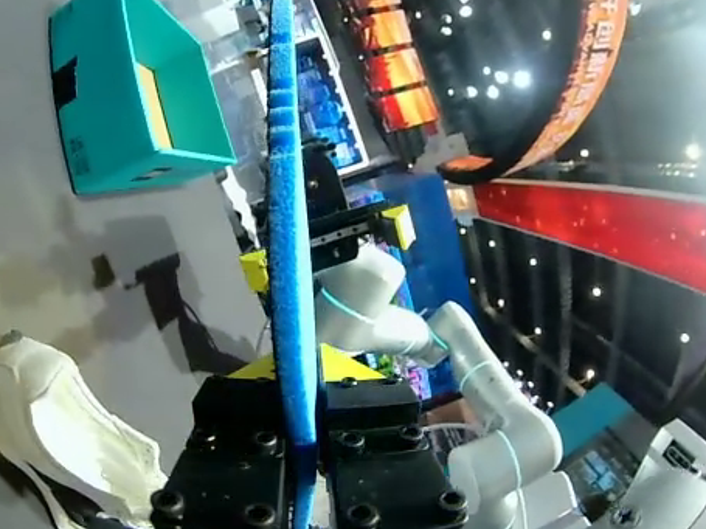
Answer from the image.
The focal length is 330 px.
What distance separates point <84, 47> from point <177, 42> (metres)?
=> Around 0.314 m.
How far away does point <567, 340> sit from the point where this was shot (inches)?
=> Around 217.1 in.
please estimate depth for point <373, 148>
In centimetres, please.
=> It's about 668.1 cm away.
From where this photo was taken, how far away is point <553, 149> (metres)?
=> Around 4.544 m.
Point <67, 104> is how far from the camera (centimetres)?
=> Looks like 26.0 cm.
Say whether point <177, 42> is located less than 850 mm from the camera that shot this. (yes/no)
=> Yes
